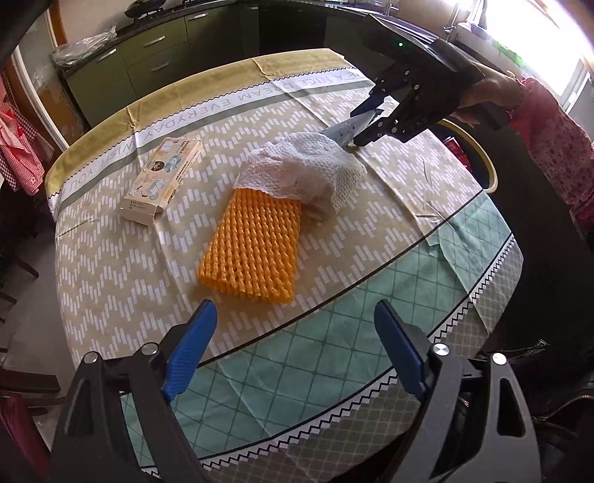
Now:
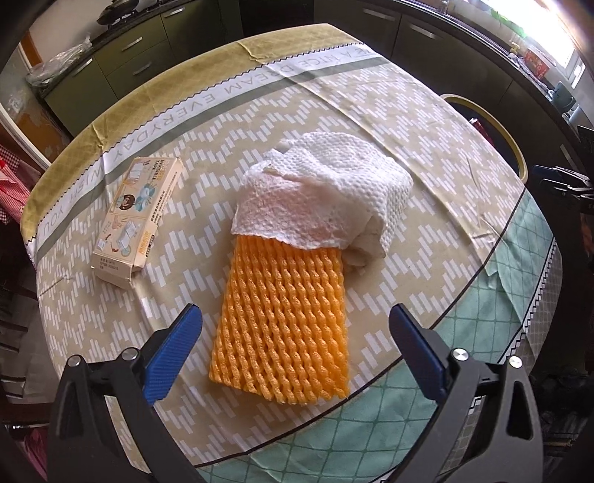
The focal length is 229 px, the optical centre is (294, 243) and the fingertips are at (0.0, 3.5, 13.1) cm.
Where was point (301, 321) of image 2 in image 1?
[267, 238]
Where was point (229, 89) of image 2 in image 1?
[242, 97]
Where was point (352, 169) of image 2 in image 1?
[318, 156]
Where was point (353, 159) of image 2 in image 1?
[320, 150]
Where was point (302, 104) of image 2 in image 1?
[294, 114]
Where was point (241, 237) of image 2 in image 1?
[238, 189]
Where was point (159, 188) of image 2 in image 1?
[184, 159]
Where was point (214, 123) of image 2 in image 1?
[228, 121]
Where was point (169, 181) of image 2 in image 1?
[191, 156]
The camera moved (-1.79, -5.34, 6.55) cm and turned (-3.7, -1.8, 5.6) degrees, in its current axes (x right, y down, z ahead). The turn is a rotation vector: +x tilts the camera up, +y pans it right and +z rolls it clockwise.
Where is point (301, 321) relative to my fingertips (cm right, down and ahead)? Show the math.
In image 1: (267, 238)
Lens distortion: small
With the camera's turn undone = (267, 238) rotated by (3.7, 1.8, -5.6) degrees = (273, 226)
Parallax in y = 226 - 321 = -95 px
Pixels from centre = 226 - 243 = -17 px
Depth = (focal length * move down - pixels from centre * move ahead) / parallax = (229 * (-5.34) - (-17) * 6.55) / (-95) = (-1222.86 - (-111.35)) / (-95) = -1111.51 / (-95) = 11.7 cm
Right of the camera ≈ 0.4 cm
Down from the camera ≈ 4.2 cm
From the fingertips = (right, down, depth) - fingertips = (0.4, 4.2, 11.7) - (0.0, 3.5, 13.1) = (0.4, 0.7, -1.4) cm
Between the fingers? yes
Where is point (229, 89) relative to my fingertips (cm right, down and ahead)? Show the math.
In image 1: (242, 97)
Lens distortion: too large to triangulate
Depth ≈ 22.4 cm
Right of the camera ≈ -7.9 cm
Down from the camera ≈ -18.7 cm
From the fingertips = (right, down, depth) - fingertips = (-7.9, -18.7, 22.4) - (0.0, 3.5, 13.1) = (-7.9, -22.2, 9.3) cm
Between the fingers? no
